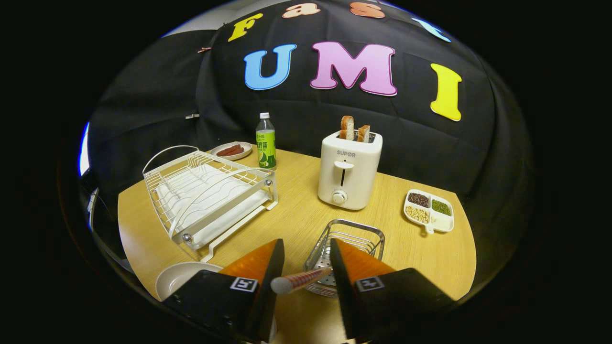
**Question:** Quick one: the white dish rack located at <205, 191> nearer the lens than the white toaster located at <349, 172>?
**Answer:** no

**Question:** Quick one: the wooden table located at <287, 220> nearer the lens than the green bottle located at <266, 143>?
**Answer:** yes

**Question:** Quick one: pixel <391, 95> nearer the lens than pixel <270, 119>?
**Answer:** yes

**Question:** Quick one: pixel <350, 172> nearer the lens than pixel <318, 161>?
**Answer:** yes

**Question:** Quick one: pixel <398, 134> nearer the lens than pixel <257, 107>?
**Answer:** yes

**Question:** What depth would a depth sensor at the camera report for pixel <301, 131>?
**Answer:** approx. 65.3 centimetres

